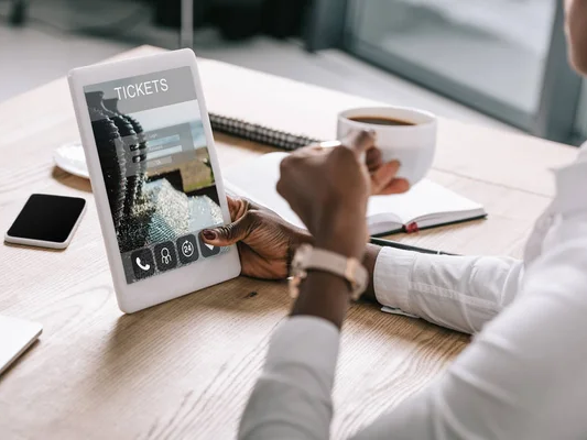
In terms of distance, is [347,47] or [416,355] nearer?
[416,355]

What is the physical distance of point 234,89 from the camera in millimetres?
1831

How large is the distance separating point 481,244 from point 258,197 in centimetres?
34

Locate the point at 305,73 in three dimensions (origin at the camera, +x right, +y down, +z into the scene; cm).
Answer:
(6, -71, 418)

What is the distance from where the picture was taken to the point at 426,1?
416 cm

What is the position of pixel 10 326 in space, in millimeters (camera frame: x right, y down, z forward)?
(-323, 121, 997)

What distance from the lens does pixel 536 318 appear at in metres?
0.71

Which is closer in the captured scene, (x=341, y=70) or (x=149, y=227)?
(x=149, y=227)

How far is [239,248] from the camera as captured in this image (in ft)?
3.81

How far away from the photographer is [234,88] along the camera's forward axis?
184 cm

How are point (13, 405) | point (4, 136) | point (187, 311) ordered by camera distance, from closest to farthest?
point (13, 405)
point (187, 311)
point (4, 136)

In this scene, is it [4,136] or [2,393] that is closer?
[2,393]

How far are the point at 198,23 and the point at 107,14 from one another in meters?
0.58

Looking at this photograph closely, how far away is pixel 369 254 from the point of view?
1.17m

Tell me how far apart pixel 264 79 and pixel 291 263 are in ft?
2.77

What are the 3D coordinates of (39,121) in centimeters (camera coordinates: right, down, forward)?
(-47, -18, 162)

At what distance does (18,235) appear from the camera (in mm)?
1202

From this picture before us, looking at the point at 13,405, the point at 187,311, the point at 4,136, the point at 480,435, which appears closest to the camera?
the point at 480,435

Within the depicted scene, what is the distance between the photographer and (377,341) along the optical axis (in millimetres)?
1039

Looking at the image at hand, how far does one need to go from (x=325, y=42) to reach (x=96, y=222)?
133 inches

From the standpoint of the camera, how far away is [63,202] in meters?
1.29

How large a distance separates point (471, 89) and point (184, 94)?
2963 mm

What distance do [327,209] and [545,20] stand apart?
3005 mm
